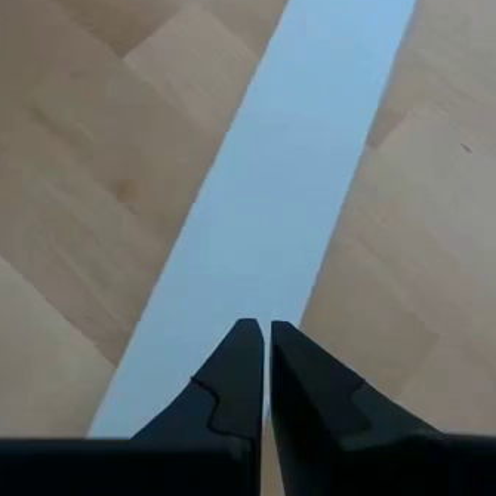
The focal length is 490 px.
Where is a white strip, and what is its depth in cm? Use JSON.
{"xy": [243, 265], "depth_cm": 18.2}
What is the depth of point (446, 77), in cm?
22.0
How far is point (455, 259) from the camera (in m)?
0.195
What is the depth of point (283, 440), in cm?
8.8
